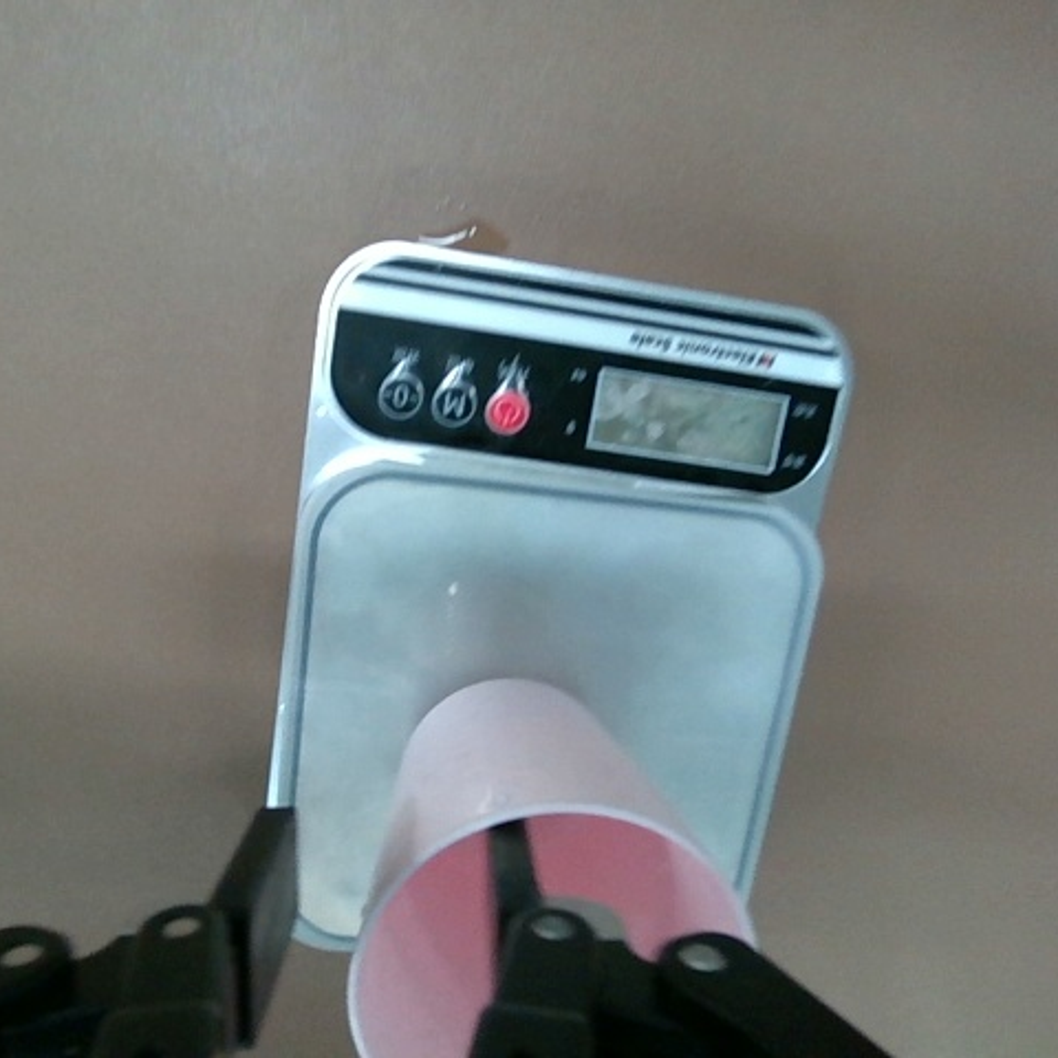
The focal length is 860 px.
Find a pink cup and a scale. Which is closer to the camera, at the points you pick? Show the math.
Pink cup: pixel (508, 750), depth ≈ 17.7 cm
Scale: pixel (565, 479), depth ≈ 22.8 cm
Comparison: 17.7 < 22.8
Closer: pink cup
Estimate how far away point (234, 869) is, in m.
0.136
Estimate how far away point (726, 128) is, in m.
0.235
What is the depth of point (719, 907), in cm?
16.2
